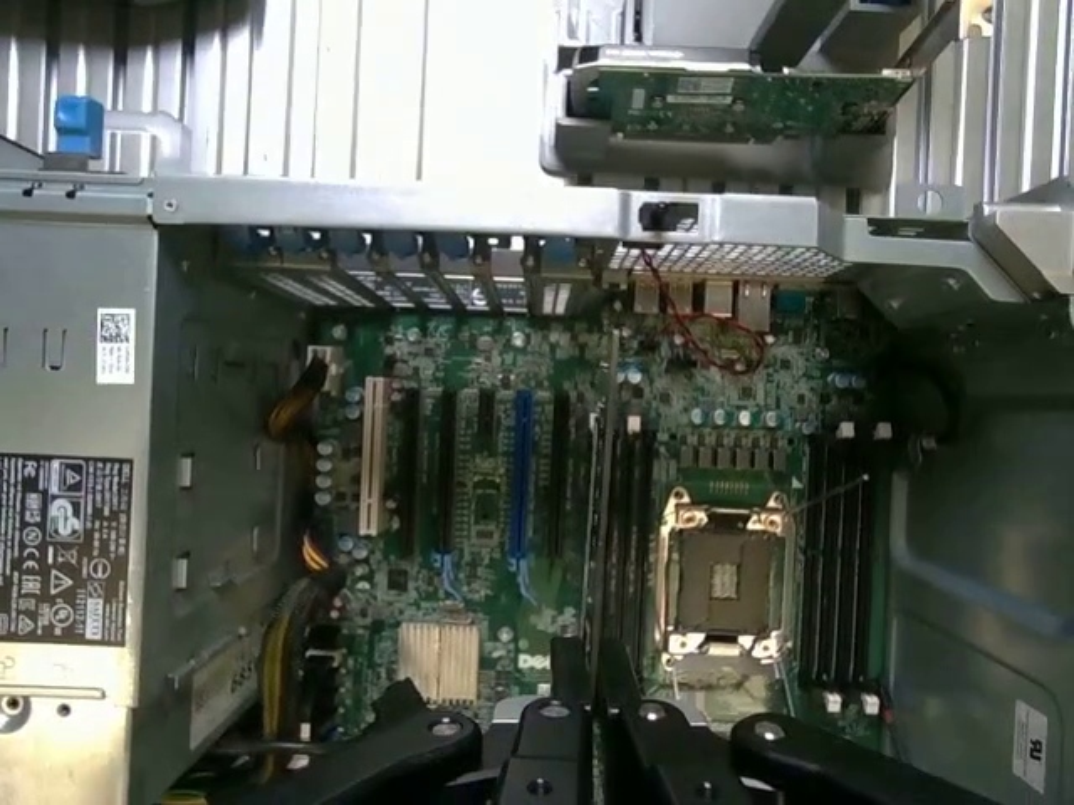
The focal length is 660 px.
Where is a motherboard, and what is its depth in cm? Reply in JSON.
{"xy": [531, 482], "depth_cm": 37.2}
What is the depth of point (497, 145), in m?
0.393
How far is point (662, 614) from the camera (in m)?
0.370
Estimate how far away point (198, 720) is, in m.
0.271
